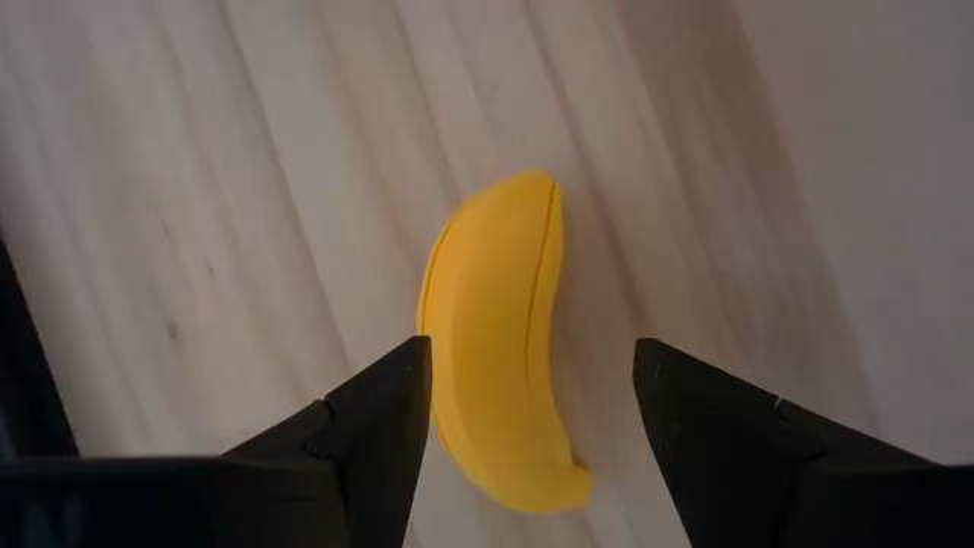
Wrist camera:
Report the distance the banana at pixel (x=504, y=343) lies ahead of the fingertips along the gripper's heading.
Approximately 16 mm.
